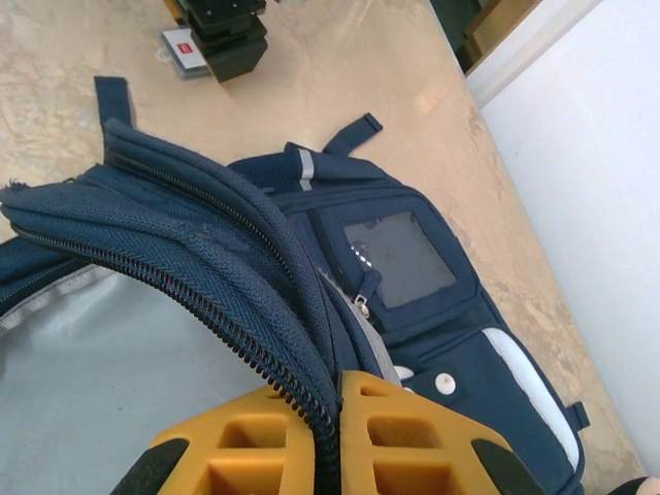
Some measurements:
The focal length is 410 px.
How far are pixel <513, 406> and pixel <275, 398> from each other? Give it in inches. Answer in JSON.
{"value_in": 11.2}
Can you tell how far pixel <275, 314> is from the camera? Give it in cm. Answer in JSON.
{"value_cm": 6.8}
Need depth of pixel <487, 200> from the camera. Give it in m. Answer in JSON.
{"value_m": 0.513}
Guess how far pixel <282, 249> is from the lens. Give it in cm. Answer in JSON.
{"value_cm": 8.5}
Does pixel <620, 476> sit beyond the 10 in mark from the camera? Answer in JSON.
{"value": true}
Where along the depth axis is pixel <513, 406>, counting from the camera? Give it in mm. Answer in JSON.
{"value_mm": 301}
